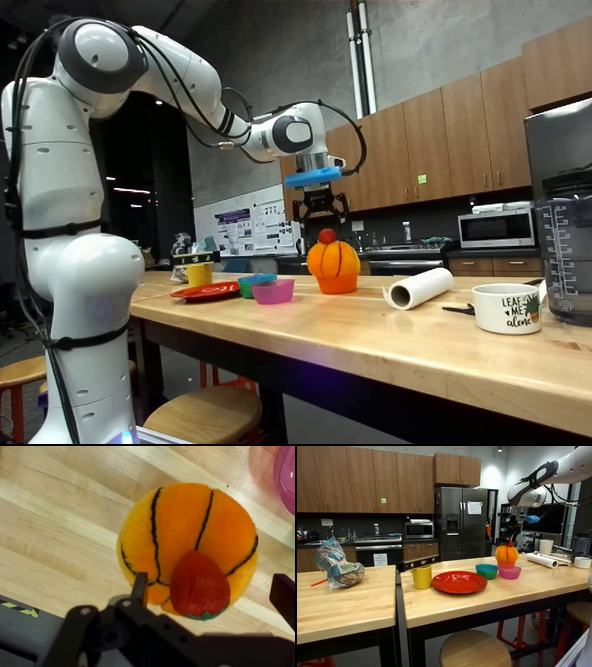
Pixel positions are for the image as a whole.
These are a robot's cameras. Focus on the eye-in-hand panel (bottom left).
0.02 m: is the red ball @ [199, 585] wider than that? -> yes
